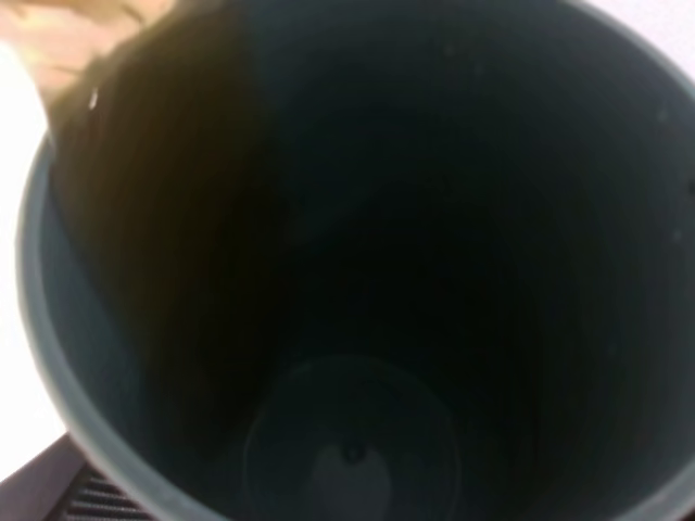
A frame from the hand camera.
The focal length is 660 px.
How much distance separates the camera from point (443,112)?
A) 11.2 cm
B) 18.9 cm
A
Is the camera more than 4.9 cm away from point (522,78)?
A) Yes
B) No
A
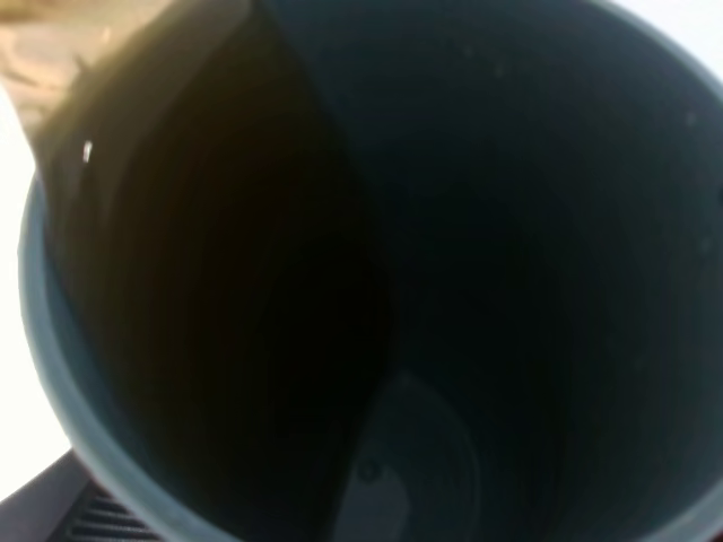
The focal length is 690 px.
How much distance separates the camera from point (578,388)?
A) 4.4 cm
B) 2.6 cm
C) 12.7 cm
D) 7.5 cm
C
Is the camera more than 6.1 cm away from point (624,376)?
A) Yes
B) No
A
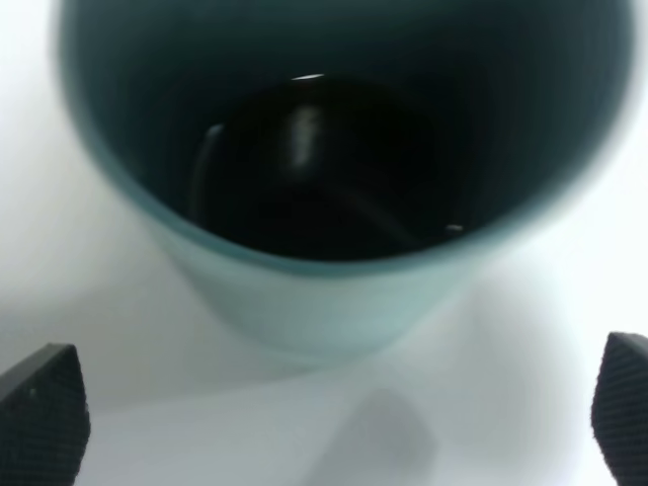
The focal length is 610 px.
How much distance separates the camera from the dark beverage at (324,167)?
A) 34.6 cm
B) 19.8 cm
B
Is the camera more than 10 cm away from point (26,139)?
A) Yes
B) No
A
